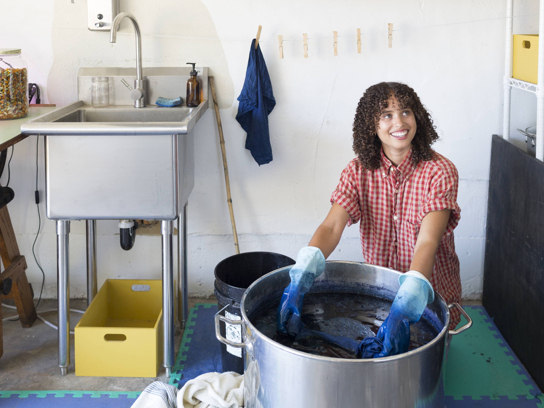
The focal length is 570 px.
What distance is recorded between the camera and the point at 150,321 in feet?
9.68

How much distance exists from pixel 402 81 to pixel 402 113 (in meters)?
1.02

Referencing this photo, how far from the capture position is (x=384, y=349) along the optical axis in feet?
4.48

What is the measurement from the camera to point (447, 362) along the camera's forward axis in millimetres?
2620

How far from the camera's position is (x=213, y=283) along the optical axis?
3282mm

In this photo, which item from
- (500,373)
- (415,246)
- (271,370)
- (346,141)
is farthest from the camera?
(346,141)

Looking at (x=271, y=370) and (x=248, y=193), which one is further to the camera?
(x=248, y=193)

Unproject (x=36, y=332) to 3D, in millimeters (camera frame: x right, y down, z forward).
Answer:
(-1186, 647, 2882)

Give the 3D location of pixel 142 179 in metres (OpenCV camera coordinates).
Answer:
(-0.52, -0.10, 2.29)

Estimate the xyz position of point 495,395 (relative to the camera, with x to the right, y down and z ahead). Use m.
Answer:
(0.93, 0.80, 2.39)

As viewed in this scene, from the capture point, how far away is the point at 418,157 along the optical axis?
6.79ft

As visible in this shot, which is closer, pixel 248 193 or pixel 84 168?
pixel 84 168

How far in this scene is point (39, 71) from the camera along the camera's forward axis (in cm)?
296

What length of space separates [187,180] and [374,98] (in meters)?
0.93

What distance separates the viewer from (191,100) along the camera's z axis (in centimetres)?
284

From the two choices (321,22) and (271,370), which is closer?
(271,370)

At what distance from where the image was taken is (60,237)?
7.95 feet

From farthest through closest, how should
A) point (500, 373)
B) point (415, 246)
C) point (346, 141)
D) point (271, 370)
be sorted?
point (346, 141) > point (500, 373) > point (415, 246) > point (271, 370)

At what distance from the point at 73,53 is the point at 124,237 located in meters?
1.02

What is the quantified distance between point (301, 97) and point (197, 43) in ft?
1.95

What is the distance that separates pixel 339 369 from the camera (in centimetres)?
120

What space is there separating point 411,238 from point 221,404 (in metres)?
0.91

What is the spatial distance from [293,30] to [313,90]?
12.4 inches
